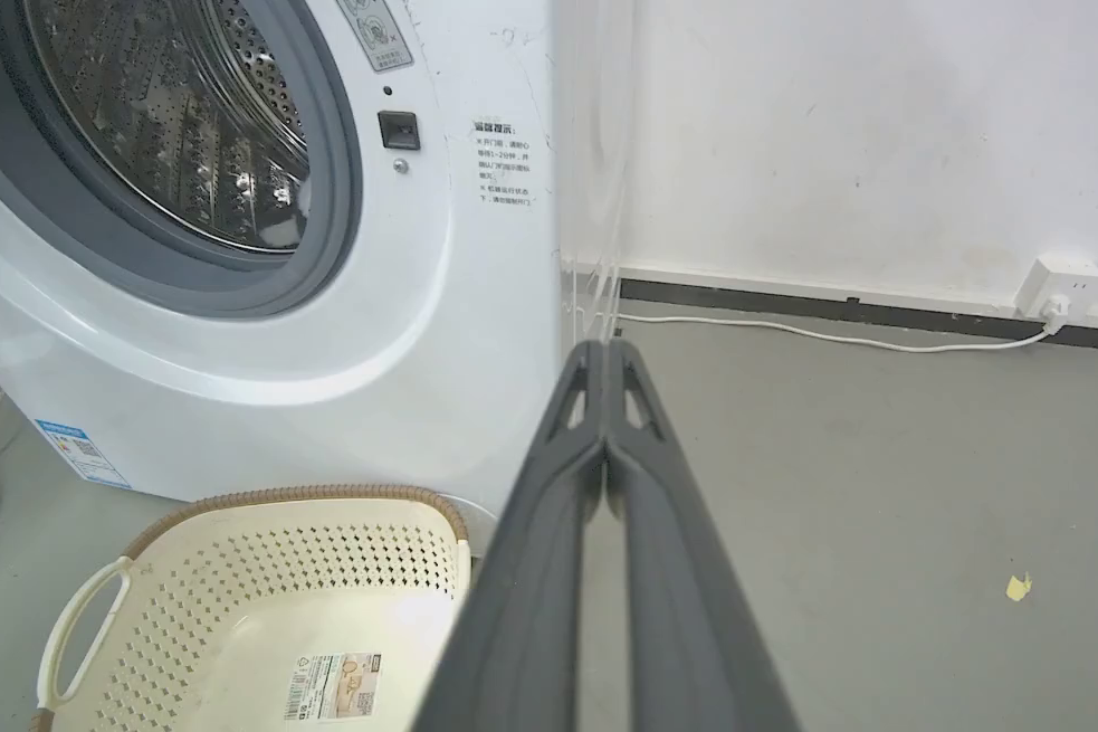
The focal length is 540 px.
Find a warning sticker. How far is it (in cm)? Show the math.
Pixel: (333, 677)
Opposite edges: (288, 686), (376, 686)
Apparent span = 376 − 288 = 88 px
Physical span ≈ 8.4 cm
Depth = focal length × physical span / apparent span = 540 × 8.4 / 88 = 51.5 cm
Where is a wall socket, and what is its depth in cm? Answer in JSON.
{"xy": [1063, 275], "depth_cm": 81.4}
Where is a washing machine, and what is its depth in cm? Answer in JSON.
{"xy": [328, 63], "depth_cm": 31.1}
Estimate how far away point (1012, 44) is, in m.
0.676
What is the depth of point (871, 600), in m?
0.581
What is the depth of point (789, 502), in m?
0.678
